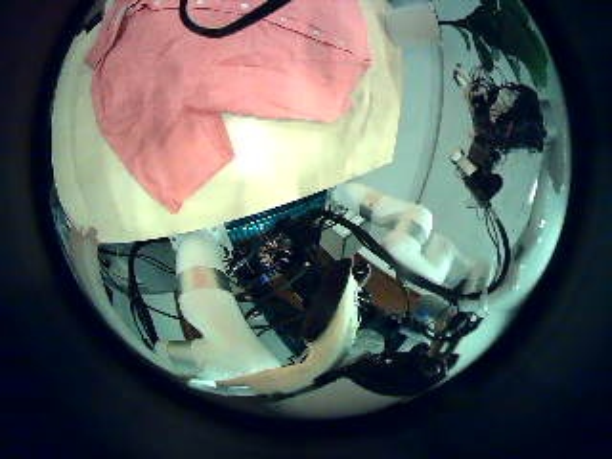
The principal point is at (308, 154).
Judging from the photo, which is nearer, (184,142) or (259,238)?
(184,142)

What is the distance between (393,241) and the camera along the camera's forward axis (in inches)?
9.62

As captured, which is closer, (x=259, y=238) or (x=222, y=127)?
(x=222, y=127)

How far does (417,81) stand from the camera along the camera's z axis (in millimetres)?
792

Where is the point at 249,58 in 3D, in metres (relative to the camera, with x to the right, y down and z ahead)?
(-0.096, -0.158, 0.198)

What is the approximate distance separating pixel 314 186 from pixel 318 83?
0.248 meters

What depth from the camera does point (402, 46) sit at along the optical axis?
79.0 centimetres

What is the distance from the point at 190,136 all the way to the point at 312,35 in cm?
29.9

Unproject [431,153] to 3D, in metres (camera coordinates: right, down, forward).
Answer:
(0.870, -0.007, 0.826)

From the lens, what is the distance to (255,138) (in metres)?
0.245

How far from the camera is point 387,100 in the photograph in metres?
0.497

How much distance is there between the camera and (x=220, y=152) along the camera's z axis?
20.0cm

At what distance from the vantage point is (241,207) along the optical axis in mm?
260

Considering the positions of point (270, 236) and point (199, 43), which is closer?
point (199, 43)

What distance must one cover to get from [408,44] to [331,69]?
1.023 m

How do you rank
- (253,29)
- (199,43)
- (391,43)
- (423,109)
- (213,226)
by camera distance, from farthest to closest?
(423,109) → (391,43) → (213,226) → (253,29) → (199,43)

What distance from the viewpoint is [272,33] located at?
0.664ft

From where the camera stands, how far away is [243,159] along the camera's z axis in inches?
9.52

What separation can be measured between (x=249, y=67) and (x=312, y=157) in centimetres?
22.8

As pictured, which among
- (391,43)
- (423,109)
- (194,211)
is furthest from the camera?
(423,109)

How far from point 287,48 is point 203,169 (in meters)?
0.256

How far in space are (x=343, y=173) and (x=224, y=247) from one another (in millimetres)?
386

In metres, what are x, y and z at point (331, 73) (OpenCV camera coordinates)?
(0.054, -0.188, 0.306)
